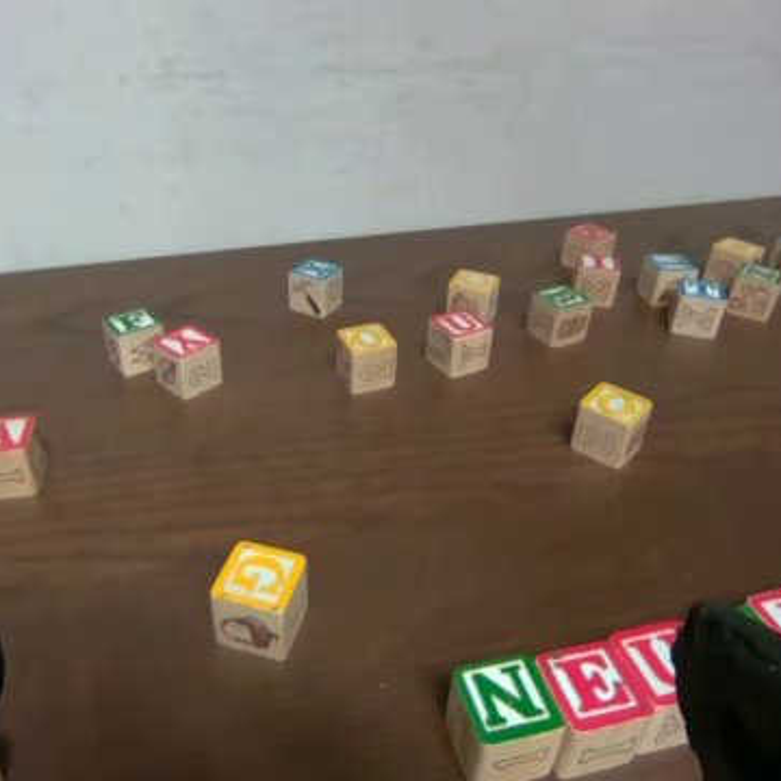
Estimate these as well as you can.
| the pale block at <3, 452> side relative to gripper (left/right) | left |
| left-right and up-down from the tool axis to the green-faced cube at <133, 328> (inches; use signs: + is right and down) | -4.9, 3.4 |
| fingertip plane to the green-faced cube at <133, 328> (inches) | 13.5 |
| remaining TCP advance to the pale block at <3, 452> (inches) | 8.7 |
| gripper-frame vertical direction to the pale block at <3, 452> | down |
